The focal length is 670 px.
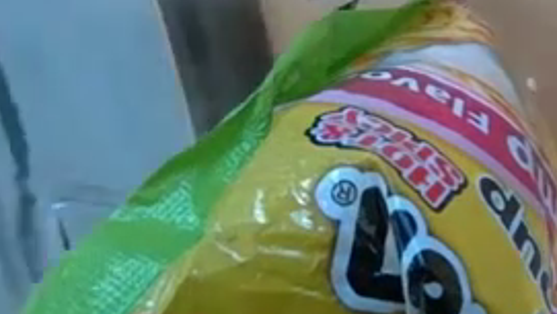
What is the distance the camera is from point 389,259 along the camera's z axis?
7.6cm

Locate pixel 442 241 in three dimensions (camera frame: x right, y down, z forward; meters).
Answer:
(0.018, 0.009, 0.070)

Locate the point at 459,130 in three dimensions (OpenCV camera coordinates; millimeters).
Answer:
(23, -3, 82)

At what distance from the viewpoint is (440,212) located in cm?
7.2

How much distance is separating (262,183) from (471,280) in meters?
0.028

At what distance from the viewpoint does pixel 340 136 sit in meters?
0.082

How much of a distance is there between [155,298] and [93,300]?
0.011 meters

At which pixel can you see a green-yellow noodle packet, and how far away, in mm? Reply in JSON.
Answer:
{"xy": [366, 226], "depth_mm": 76}

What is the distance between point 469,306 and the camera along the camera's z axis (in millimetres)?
68

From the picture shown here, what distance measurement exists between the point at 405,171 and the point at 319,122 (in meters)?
0.014

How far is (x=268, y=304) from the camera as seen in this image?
0.264ft

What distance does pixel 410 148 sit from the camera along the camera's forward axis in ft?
0.257

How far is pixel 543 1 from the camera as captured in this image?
0.164m

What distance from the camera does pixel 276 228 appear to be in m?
0.079
